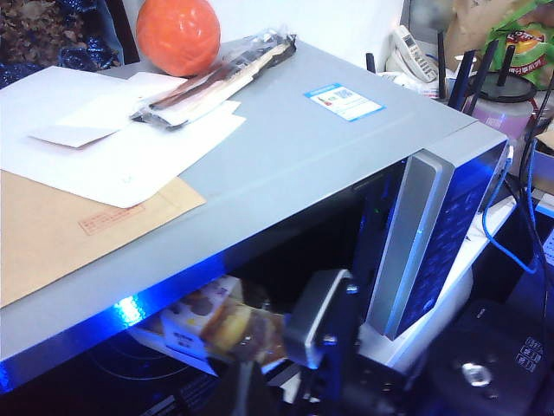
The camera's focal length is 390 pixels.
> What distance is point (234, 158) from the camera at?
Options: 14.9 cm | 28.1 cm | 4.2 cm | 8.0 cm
28.1 cm
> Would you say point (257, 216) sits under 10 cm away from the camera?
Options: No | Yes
No
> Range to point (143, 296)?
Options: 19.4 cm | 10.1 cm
19.4 cm
